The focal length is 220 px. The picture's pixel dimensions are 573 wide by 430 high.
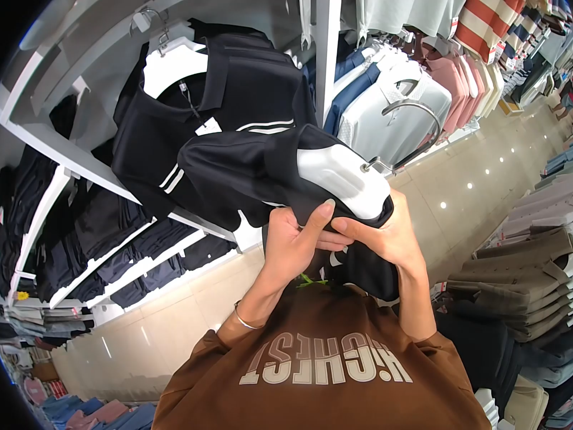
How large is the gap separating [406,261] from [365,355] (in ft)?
0.397

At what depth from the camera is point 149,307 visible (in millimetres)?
1456

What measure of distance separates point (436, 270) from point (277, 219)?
148.5cm

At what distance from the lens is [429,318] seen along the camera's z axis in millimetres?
259

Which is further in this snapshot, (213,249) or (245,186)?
(213,249)

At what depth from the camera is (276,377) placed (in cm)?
18.1

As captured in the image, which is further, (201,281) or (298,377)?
(201,281)

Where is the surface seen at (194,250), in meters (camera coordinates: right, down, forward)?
(-0.602, 0.223, 1.326)

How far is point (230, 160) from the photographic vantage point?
0.269 meters

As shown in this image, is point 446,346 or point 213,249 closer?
point 446,346

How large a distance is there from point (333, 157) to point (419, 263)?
0.544 feet

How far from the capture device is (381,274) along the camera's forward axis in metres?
0.296

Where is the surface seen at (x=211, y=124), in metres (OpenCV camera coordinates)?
(-0.158, -0.186, 0.405)

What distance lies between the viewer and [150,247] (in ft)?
3.051

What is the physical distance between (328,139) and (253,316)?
0.254m

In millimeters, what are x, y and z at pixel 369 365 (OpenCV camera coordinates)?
(87, 164, 184)

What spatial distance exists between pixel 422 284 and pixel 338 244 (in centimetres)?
13.3

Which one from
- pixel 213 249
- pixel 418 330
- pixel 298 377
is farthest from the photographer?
pixel 213 249

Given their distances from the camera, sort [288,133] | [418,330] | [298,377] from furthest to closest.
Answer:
[418,330]
[288,133]
[298,377]

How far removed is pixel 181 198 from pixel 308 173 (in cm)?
42.8

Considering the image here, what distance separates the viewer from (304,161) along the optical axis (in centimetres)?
23.9

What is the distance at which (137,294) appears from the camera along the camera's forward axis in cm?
131.3

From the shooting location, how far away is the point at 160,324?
4.776 ft
